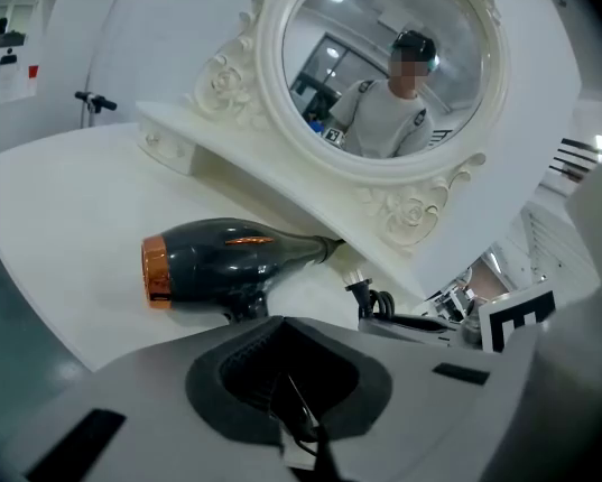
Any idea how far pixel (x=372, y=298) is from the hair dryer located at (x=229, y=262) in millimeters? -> The actual distance between pixel (x=372, y=298) and the hair dryer located at (x=229, y=262) is close to 167 millimetres.
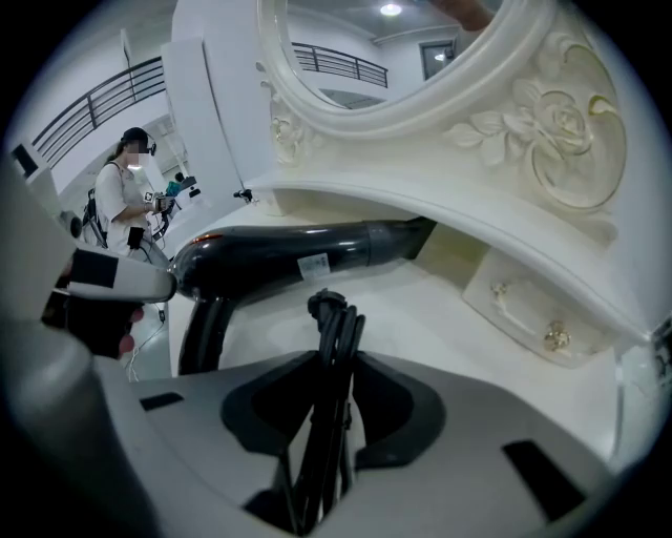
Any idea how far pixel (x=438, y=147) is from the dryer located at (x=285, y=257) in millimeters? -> The actual distance between pixel (x=438, y=147) and the dryer located at (x=285, y=257) is close to 229 millimetres.
